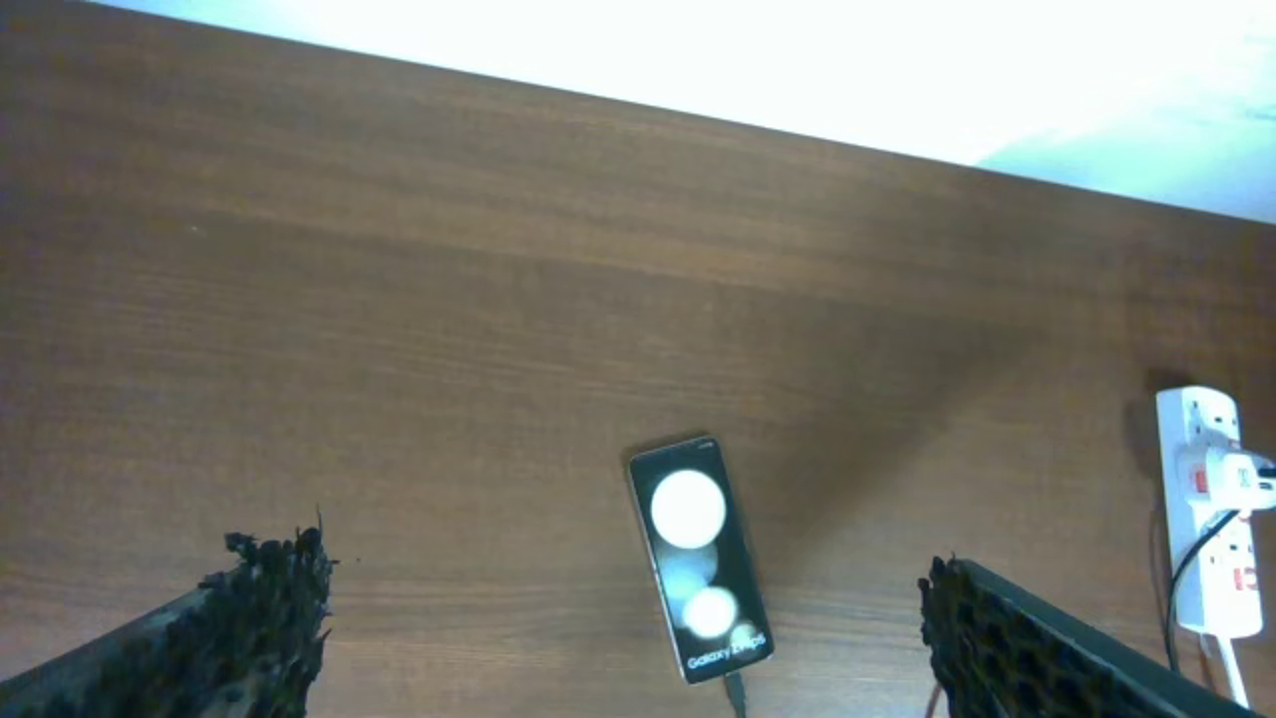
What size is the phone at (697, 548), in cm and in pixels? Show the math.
Real span: about 16.5 cm
Endpoints: (670, 444), (730, 670)
Span in pixels = sqrt((730 - 670)^2 + (670 - 444)^2) = 234 px
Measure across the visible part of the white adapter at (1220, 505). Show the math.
Real span: about 20.7 cm
Endpoints: (1211, 389), (1232, 638)
Span in pixels = sqrt((1232 - 1211)^2 + (638 - 389)^2) = 250 px
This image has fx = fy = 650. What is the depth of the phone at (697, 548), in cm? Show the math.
Distance = focal length * real span / span in pixels = 650 * 16.5 / 234 = 45.8 cm
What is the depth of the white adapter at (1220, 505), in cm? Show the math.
Distance = focal length * real span / span in pixels = 650 * 20.7 / 250 = 53.8 cm
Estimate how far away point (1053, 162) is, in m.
0.584
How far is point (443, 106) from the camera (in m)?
0.508
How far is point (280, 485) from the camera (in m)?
0.430
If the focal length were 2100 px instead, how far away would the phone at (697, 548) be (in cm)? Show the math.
Distance = focal length * real span / span in pixels = 2100 * 16.5 / 234 = 148.1 cm
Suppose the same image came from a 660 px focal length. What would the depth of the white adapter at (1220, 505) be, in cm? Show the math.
Distance = focal length * real span / span in pixels = 660 * 20.7 / 250 = 54.6 cm
